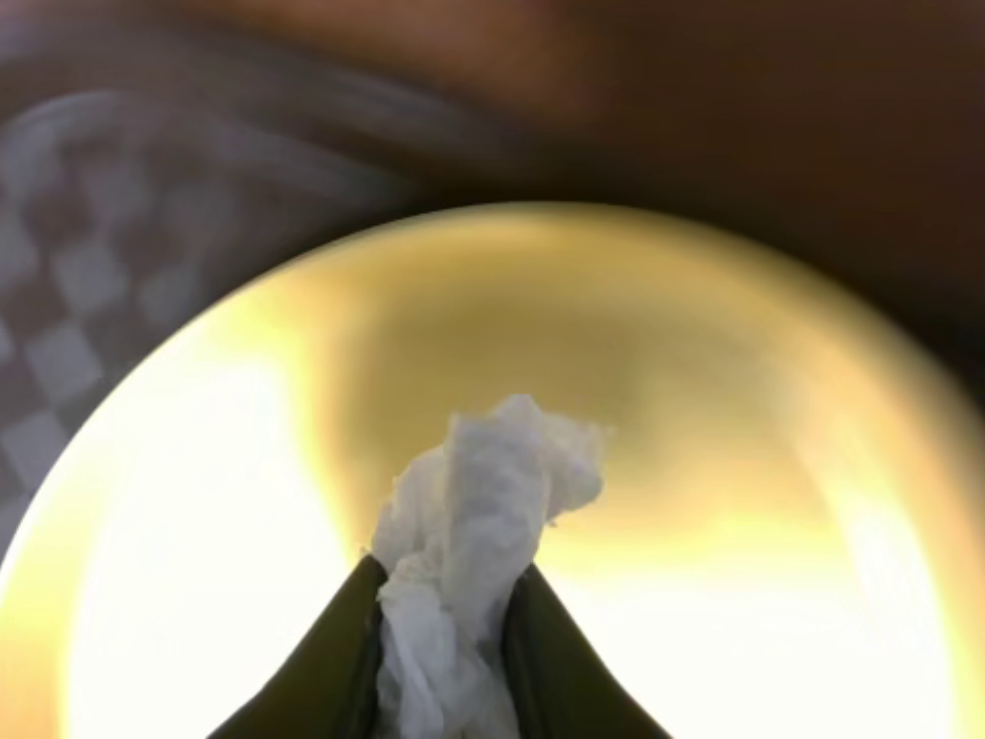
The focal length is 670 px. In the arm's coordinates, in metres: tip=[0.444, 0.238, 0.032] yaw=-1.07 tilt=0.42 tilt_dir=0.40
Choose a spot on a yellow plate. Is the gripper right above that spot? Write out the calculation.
Yellow plate: at (801, 571)
Where the gripper would land: (435, 610)
Offset right in the picture: about 0.071 m
Offset up in the picture: about -0.004 m
Picture right, in the arm's axes = (cos(yaw), sin(yaw)) = (cos(-1.07), sin(-1.07)) = (0.480, -0.877)
Picture up, in the arm's axes = (-sin(yaw), cos(yaw)) = (0.877, 0.480)
Move = offset right * picture right + offset up * picture up = 0.071 * (0.480, -0.877) + (-0.004) * (0.877, 0.480) = (0.031, -0.064) m
Goal = tip + move = (0.444, 0.238) + (0.031, -0.064) = (0.475, 0.174) m
Length of the move = sqrt(0.031^2 + (-0.064)^2) = 0.071 m
Lined up (within 0.02 m)? 0.071 >= 0.02, so no
